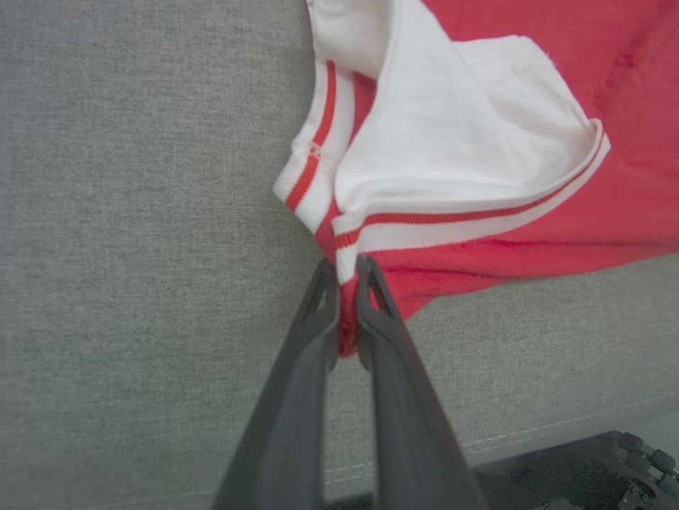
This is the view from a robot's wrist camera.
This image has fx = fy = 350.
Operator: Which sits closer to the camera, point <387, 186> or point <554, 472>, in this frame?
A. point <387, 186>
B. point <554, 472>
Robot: A
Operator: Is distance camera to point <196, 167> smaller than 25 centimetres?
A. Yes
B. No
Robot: A
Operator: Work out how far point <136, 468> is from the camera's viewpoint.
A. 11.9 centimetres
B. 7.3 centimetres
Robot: A
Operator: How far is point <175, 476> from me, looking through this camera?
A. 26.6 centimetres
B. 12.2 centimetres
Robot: B
